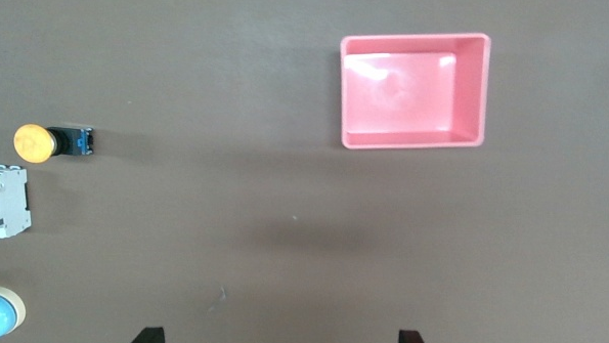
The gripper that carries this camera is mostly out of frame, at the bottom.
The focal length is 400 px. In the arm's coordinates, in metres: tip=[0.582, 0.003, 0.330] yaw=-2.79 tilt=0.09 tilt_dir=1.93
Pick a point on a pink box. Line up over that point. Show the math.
Pink box: pixel (412, 89)
Where the gripper would land: (299, 189)
Offset right in the picture ≈ 0.133 m
Offset up in the picture ≈ 0.118 m
Picture right, in the arm's axes = (cos(yaw), sin(yaw)) = (cos(-2.79), sin(-2.79)) = (-0.939, -0.344)
Picture up, in the arm's axes = (-sin(yaw), cos(yaw)) = (0.344, -0.939)
Move = offset right · picture right + offset up · picture up = 0.133 · (-0.939, -0.344) + 0.118 · (0.344, -0.939) = (-0.084, -0.157) m
Goal = tip + move = (0.582, 0.003) + (-0.084, -0.157) = (0.498, -0.154) m
Distance to move = √((-0.084)² + (-0.157)²) = 0.178 m
Already lined up (within 0.02 m)? 0.178 ≥ 0.02, so no
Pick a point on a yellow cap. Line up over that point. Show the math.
Yellow cap: pixel (35, 143)
Where the gripper would land: (299, 189)
Offset right in the picture ≈ -0.264 m
Offset up in the picture ≈ 0.064 m
Picture right, in the arm's axes = (cos(yaw), sin(yaw)) = (cos(-2.79), sin(-2.79)) = (-0.939, -0.344)
Picture up, in the arm's axes = (-sin(yaw), cos(yaw)) = (0.344, -0.939)
Move = offset right · picture right + offset up · picture up = -0.264 · (-0.939, -0.344) + 0.064 · (0.344, -0.939) = (0.270, 0.031) m
Goal = tip + move = (0.582, 0.003) + (0.270, 0.031) = (0.852, 0.034) m
Distance to move = √(0.270² + 0.031²) = 0.272 m
Already lined up (within 0.02 m)? 0.272 ≥ 0.02, so no
